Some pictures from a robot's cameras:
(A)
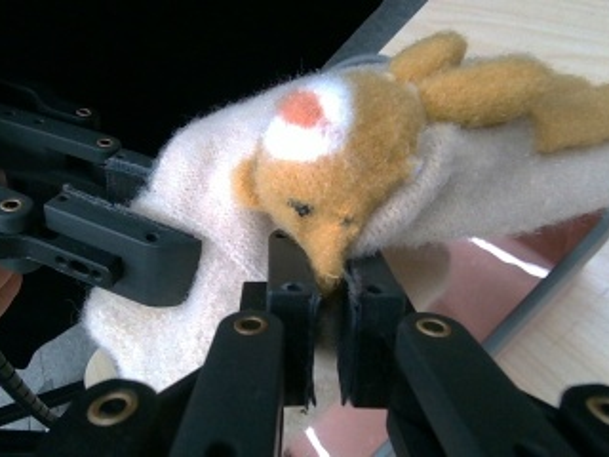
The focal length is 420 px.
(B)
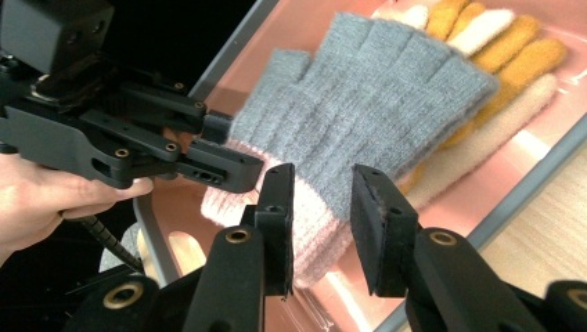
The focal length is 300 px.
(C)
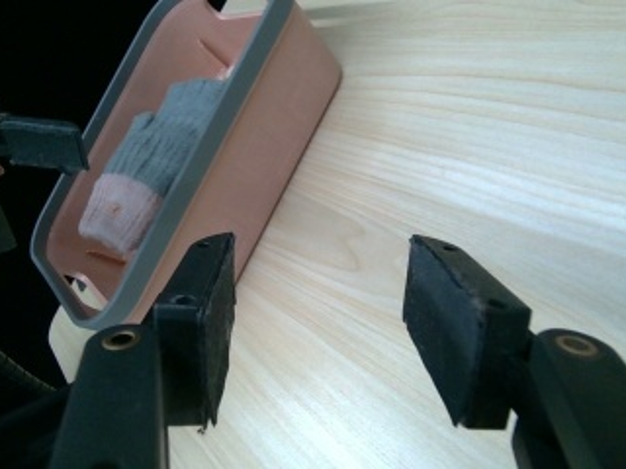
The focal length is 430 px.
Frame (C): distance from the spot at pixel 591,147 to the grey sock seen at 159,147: 27.4 cm
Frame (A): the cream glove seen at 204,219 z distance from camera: 10.7 cm
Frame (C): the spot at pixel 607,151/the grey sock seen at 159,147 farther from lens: the grey sock seen at 159,147
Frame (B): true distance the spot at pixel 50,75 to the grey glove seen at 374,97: 16.2 cm
